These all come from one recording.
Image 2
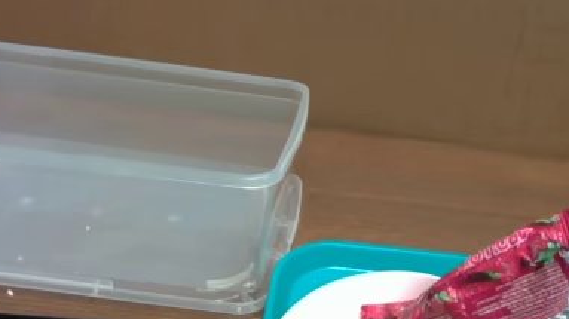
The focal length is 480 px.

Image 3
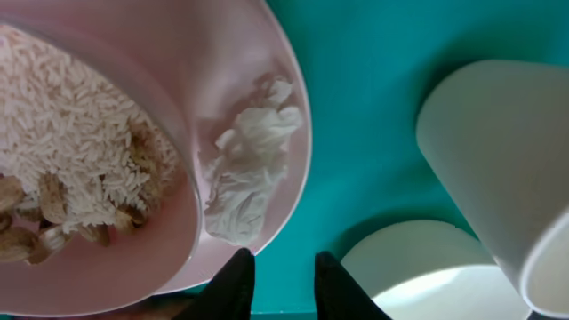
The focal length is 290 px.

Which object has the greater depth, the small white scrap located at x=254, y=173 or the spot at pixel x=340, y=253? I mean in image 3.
spot at pixel x=340, y=253
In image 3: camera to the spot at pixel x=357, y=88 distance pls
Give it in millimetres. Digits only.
135
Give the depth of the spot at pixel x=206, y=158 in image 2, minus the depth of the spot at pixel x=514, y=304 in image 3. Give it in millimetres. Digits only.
303
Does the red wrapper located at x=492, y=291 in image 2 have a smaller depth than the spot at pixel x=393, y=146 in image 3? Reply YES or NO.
NO
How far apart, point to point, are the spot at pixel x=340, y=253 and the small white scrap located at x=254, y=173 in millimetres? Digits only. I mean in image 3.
107
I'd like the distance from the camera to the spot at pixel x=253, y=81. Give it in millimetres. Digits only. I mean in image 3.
115
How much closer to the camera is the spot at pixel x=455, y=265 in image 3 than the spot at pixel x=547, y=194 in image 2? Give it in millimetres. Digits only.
356
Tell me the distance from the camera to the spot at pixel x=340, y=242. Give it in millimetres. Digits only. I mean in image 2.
370
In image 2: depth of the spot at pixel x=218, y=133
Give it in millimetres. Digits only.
455
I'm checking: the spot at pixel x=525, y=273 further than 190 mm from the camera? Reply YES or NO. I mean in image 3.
NO
